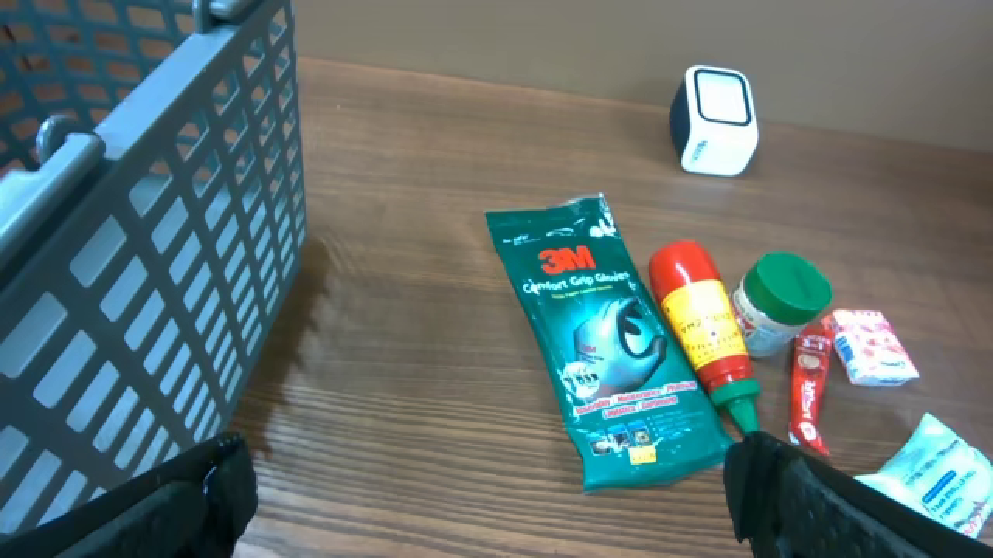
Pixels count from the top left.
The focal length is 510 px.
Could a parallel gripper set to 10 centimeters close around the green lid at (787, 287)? yes
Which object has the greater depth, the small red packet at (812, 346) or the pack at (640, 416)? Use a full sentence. Of the small red packet at (812, 346) and the pack at (640, 416), the one with the larger depth is the small red packet.
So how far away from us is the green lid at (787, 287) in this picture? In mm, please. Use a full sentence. The distance between the lens and the green lid at (787, 287) is 425 millimeters.
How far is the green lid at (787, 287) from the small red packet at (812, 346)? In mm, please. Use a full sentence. The direct distance between the green lid at (787, 287) and the small red packet at (812, 346) works out to 97 millimeters.
